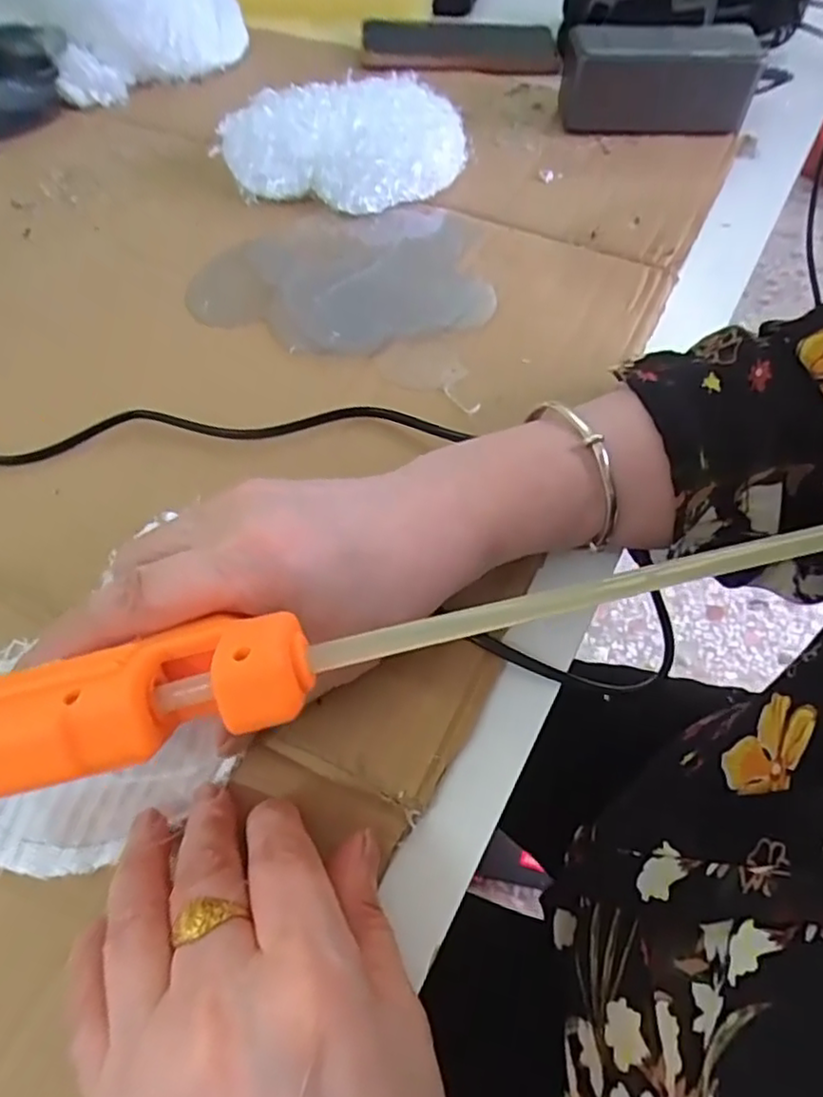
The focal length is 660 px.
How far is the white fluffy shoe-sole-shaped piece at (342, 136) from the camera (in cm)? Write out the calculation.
Opposite edges: (225, 163), (464, 133)
Actual span ~ 15.8 cm
Span in the image = sqrt((464 - 225)**2 + (163 - 133)**2) = 241 px
Distance from the camera = focal length * actual span / span in the image = 660 * 15.8 / 241 = 43.3 cm
